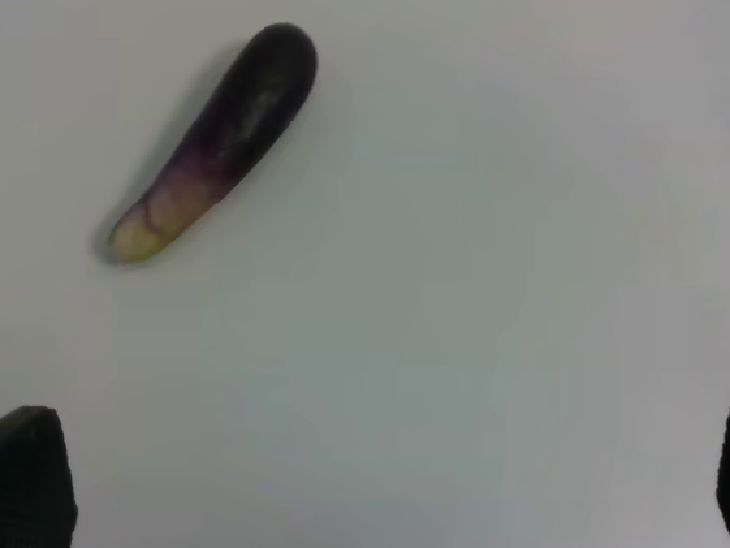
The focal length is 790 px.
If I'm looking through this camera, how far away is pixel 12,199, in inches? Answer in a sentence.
Seen from the camera, pixel 12,199 lies at a depth of 16.2 in.

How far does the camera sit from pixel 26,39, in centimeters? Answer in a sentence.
Seen from the camera, pixel 26,39 lies at a depth of 43.3 cm.

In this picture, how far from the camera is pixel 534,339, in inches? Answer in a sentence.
Pixel 534,339 sits 16.3 in from the camera.

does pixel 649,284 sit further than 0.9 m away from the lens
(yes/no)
No.

